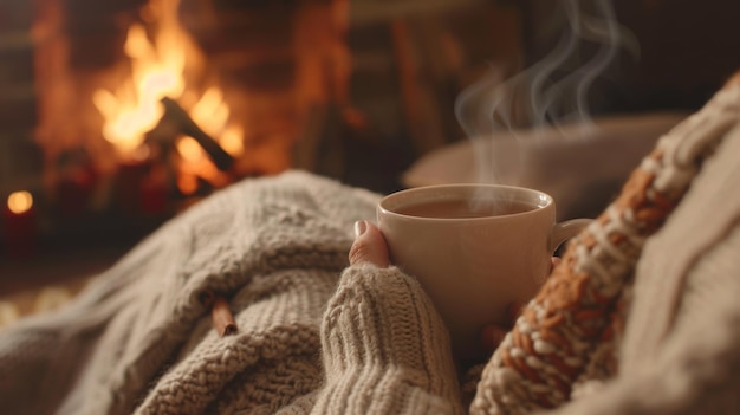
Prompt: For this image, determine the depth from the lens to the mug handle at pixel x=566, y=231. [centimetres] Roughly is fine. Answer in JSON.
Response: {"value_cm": 65}

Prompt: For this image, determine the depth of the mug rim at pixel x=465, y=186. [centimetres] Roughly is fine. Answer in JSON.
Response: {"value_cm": 69}

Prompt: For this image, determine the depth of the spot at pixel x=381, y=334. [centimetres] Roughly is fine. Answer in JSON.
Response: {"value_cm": 61}

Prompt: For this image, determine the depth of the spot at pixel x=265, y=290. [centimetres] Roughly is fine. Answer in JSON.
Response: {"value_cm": 73}

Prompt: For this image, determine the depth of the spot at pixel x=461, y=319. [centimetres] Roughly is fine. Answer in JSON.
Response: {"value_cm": 65}

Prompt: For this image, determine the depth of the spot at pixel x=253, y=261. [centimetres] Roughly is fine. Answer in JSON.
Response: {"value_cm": 73}

